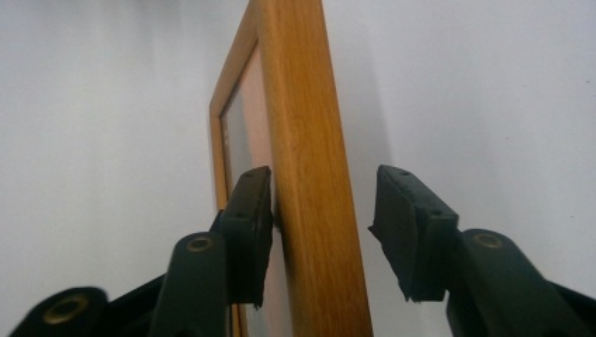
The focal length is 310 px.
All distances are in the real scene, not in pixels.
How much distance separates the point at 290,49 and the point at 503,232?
189mm

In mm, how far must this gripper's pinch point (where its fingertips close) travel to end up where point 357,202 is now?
93

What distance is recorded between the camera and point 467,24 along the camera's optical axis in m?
0.213

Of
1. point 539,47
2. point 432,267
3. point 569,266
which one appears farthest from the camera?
point 539,47

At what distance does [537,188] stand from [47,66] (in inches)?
13.71

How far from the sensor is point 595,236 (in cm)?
19.0

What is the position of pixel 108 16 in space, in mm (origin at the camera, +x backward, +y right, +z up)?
(-224, -139, 112)

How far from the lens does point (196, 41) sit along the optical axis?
22.0 centimetres

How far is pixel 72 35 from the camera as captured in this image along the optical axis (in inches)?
8.75

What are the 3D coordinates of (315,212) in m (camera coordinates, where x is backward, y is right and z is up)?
(-0.073, 0.004, -0.011)

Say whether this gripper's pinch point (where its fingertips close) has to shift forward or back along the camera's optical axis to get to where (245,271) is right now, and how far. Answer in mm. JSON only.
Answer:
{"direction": "back", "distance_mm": 41}

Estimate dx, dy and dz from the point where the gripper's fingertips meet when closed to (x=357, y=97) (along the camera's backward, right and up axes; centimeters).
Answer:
(-9.7, 3.2, 5.5)

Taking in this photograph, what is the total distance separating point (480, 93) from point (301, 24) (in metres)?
0.175

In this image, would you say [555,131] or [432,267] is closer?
[432,267]

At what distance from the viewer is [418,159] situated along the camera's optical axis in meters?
0.201

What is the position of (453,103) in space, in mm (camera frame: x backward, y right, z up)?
(-206, 105, 44)

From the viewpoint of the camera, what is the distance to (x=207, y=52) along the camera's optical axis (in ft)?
0.715

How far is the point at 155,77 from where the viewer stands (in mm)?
217

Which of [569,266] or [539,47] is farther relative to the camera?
[539,47]

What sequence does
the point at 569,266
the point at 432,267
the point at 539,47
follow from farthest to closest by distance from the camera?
1. the point at 539,47
2. the point at 569,266
3. the point at 432,267

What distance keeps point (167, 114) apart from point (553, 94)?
263 millimetres

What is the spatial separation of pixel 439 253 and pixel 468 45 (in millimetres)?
196

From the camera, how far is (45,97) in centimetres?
21.7

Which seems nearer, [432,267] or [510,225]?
[432,267]

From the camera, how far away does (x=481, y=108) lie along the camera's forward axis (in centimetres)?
20.4

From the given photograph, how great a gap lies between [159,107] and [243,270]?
0.585 feet

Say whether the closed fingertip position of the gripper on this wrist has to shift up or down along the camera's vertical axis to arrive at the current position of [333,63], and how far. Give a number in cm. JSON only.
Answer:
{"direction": "up", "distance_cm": 7.9}
